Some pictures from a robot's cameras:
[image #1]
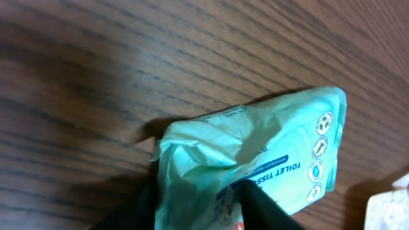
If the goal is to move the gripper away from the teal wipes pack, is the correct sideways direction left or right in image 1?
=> left
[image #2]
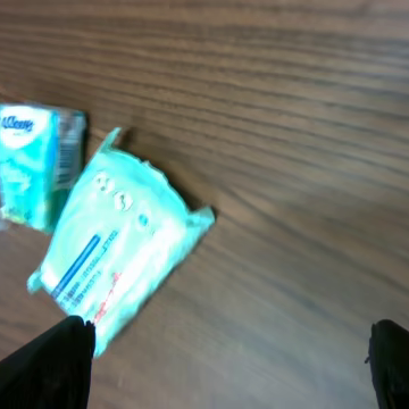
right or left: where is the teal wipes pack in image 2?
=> left
